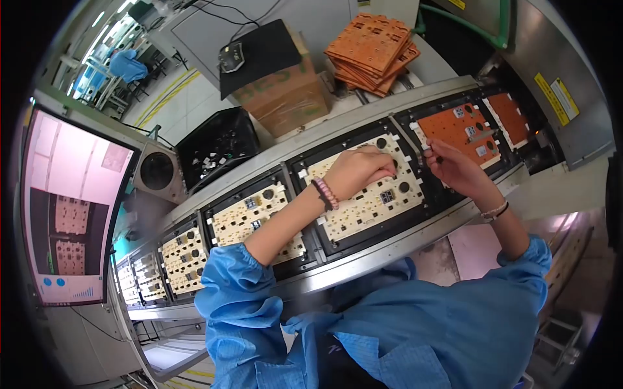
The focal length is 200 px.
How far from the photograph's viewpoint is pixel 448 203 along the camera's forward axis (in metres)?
0.345

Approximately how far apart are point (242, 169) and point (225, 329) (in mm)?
347

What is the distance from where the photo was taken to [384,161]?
29.8 centimetres

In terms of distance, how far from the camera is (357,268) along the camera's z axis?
0.370 m

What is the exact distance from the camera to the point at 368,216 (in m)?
0.386

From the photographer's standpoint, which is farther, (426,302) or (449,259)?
(449,259)

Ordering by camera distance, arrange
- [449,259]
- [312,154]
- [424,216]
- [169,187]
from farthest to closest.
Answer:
1. [449,259]
2. [169,187]
3. [312,154]
4. [424,216]

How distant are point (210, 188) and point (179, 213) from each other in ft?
0.497

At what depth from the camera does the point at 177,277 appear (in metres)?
0.466

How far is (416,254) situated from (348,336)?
3.117 feet

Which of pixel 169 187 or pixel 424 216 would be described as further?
pixel 169 187

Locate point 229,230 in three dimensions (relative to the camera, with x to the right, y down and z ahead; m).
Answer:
(-0.217, 0.070, 0.444)

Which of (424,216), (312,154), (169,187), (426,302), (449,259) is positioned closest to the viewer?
(426,302)

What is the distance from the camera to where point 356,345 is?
198 millimetres

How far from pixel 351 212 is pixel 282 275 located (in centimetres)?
19.9

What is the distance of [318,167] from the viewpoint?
0.418 m

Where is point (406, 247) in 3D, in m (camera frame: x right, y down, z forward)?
(0.169, 0.089, 0.352)

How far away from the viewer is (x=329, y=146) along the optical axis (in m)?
0.412

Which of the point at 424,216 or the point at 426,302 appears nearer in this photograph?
the point at 426,302

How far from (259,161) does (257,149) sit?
1.53 inches

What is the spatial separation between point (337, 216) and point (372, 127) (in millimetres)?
206

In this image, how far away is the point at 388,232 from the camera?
370 millimetres

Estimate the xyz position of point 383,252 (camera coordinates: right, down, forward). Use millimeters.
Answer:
(123, 97, 362)
